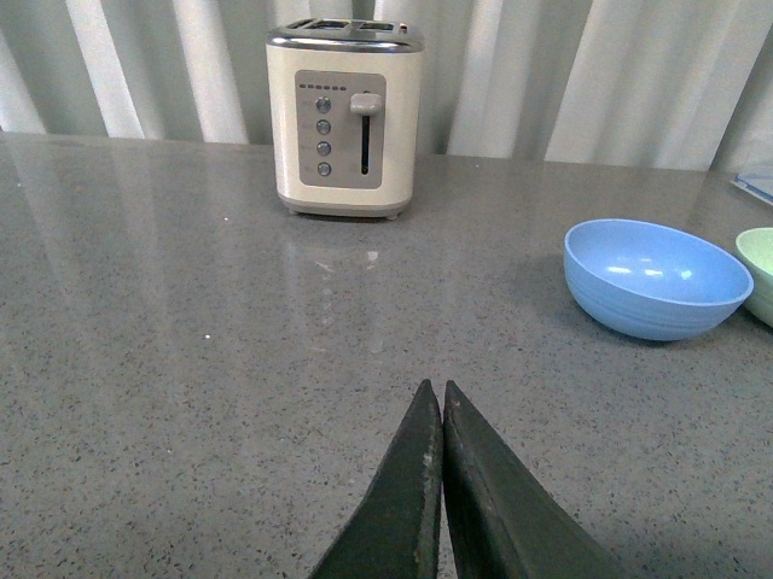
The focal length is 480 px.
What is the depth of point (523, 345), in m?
0.355
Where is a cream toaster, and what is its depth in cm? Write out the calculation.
Pixel: (344, 77)
Opposite edges: (272, 114), (417, 120)
Size in the image = √((417 - 272)² + (120 - 114)²) = 145 px
Real size ≈ 14.1 cm
Distance = focal length · real size / size in the image = 480 · 14.1 / 145 = 46.7 cm
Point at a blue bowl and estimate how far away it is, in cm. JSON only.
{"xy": [650, 280], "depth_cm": 41.1}
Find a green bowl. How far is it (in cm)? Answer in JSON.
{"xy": [755, 241], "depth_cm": 42.0}
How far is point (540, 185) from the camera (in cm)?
68.0
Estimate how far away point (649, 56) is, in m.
0.678
